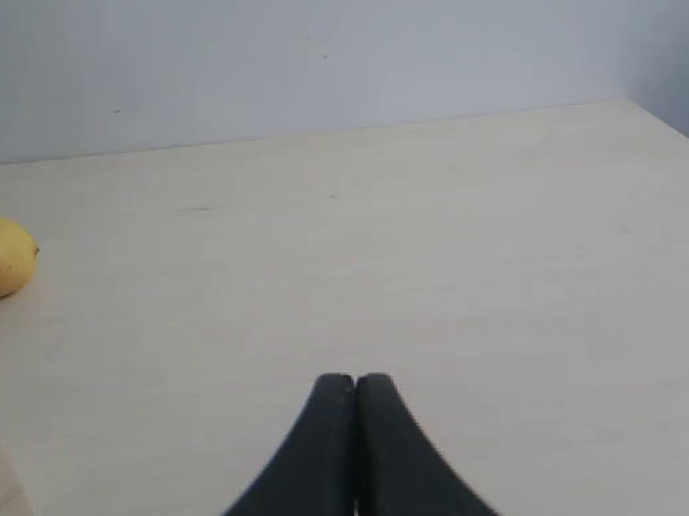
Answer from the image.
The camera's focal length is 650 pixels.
Could you estimate how far pixel [629, 68] is from the camera? Report lengths in cm. 67.8
Range to pixel [310, 438]? Report lengths in cm. 9.2
I want to know how far pixel [299, 366] is from the camera. Report lengths in cm. 39.0
